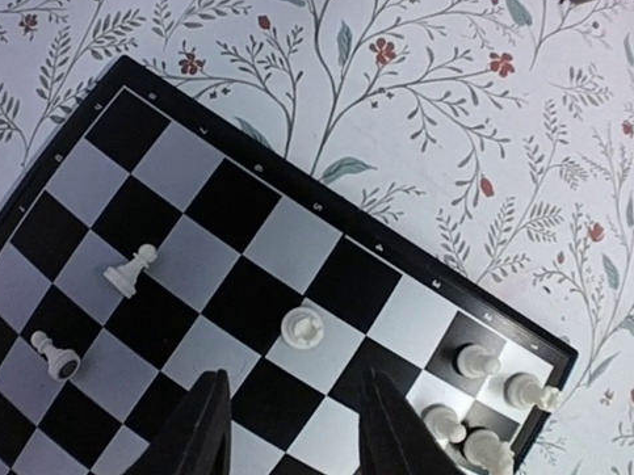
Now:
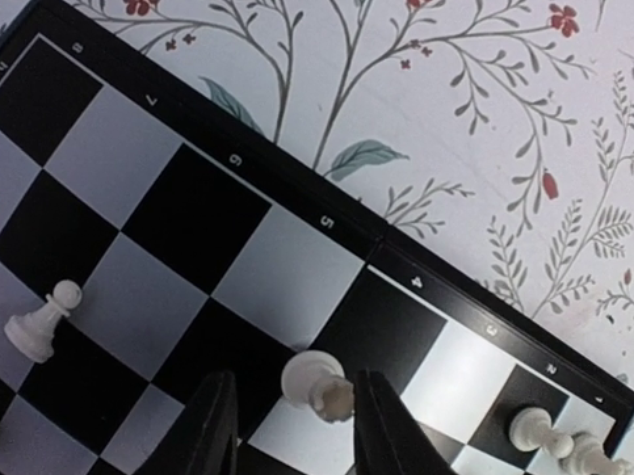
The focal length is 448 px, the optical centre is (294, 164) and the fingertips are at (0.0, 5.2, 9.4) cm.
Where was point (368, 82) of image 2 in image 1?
[348, 117]
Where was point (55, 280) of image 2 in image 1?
[139, 244]
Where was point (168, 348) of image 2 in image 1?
[213, 289]
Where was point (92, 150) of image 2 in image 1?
[164, 162]
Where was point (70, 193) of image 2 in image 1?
[149, 190]
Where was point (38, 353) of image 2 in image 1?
[128, 289]
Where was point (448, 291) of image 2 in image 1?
[402, 255]
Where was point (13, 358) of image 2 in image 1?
[103, 301]
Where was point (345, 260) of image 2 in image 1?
[330, 232]
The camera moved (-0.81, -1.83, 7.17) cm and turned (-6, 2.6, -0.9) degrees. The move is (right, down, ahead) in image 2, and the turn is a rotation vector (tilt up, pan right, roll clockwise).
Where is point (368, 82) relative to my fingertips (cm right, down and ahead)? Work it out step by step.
In image 1: (348, 117)
Lens distortion: small
Corrected for the turn = (348, 117) rotated by (6, -2.6, 0.9) degrees = (329, 70)
Parallax in x = 329 - 368 = -39 px
Pixels from centre = 329 - 294 = 35 px
Depth = (focal length · move right - pixels from centre · move ahead) / parallax = (448 · (-0.81) - 35 · 7.17) / (-39) = (-362.88 - 250.95) / (-39) = -613.83 / (-39) = 15.7 cm
Right of the camera = (x - centre x) · depth / focal length = (368 - 294) · 15.7 / 448 = 2.6 cm
Down from the camera = (y - centre y) · depth / focal length = (82 - 164) · 15.7 / 448 = -2.9 cm
From the fingertips = (right, down, depth) - fingertips = (2.6, -2.9, 15.7) - (0.0, 5.2, 9.4) = (2.6, -8.1, 6.3) cm
Between the fingers? no
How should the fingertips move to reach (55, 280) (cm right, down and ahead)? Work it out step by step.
In image 1: (139, 244)
Lens distortion: too large to triangulate
Estimated depth ≈ 11.5 cm
Right of the camera ≈ -6.9 cm
Down from the camera ≈ 3.4 cm
From the fingertips = (right, down, depth) - fingertips = (-6.9, 3.4, 11.5) - (0.0, 5.2, 9.4) = (-6.9, -1.8, 2.1) cm
Between the fingers? no
